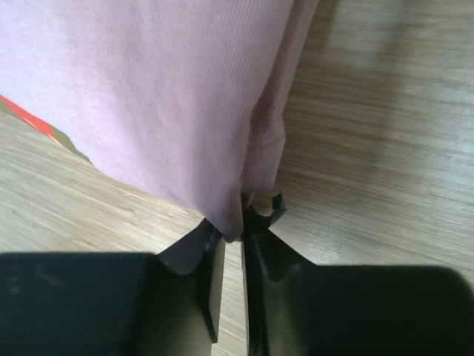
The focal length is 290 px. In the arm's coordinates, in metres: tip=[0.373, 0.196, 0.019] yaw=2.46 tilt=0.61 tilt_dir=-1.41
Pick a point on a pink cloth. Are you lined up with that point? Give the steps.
Pink cloth: pixel (168, 90)
Going straight down, the gripper lands at: (237, 207)
Offset right in the image ≈ -0.019 m
Offset up in the image ≈ 0.063 m
Image right, in the arm's axes = (cos(yaw), sin(yaw)) = (cos(2.46), sin(2.46)) = (-0.777, 0.630)
Image up, in the arm's axes = (-sin(yaw), cos(yaw)) = (-0.630, -0.777)
Move = offset right × image right + offset up × image up = -0.019 × (-0.777, 0.630) + 0.063 × (-0.630, -0.777) = (-0.025, -0.061) m
New position = tip + move = (0.373, 0.196) + (-0.025, -0.061) = (0.348, 0.135) m
Distance to move = √((-0.025)² + (-0.061)²) = 0.066 m
Lined up (within 0.02 m)? 0.066 ≥ 0.02, so no
